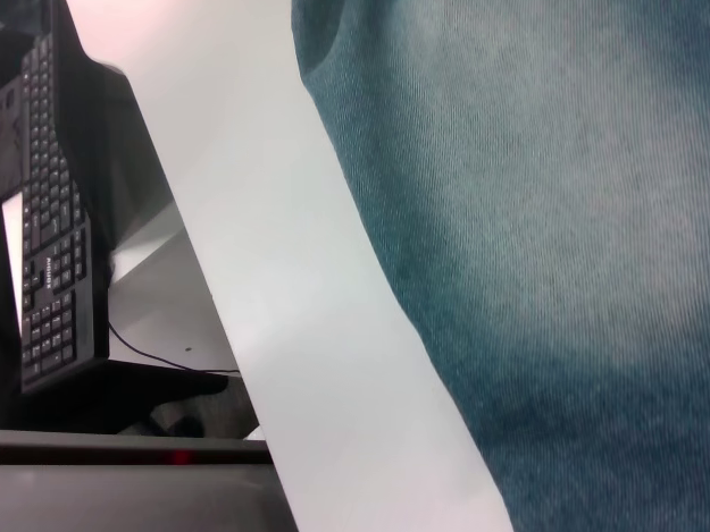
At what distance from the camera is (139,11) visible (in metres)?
0.423

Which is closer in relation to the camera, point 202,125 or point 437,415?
point 437,415

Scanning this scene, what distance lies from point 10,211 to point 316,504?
833mm

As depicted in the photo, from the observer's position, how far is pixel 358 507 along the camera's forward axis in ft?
0.847

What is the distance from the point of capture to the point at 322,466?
0.891 ft

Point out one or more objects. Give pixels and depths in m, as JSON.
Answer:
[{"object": "black keyboard", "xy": [46, 210], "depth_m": 0.846}]

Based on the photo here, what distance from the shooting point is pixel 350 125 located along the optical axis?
0.293m

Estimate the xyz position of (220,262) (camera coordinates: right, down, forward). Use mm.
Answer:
(-65, -2, 333)

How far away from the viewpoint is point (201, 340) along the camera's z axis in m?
0.973

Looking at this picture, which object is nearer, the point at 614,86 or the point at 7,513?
the point at 614,86

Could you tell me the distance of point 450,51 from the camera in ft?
0.891

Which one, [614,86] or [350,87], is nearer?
[614,86]

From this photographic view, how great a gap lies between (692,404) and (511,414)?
5.3 cm

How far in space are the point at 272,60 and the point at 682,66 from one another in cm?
19.5

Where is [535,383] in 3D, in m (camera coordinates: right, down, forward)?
(0.057, 0.038, 0.218)

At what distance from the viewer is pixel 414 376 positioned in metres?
0.256

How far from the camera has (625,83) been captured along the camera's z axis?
22.7 centimetres

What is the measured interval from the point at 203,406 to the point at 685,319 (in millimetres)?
1525
